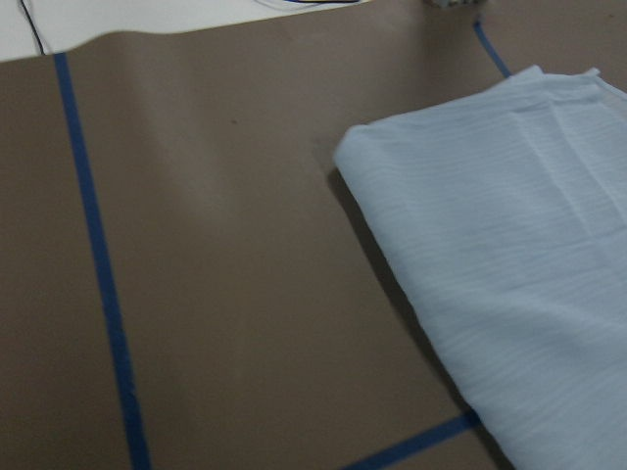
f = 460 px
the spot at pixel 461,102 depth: 42 centimetres
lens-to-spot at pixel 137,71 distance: 40 centimetres
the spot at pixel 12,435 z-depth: 27 centimetres
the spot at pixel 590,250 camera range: 36 centimetres
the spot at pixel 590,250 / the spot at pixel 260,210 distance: 26 centimetres
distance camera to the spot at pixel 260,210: 35 centimetres
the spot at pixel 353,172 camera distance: 37 centimetres
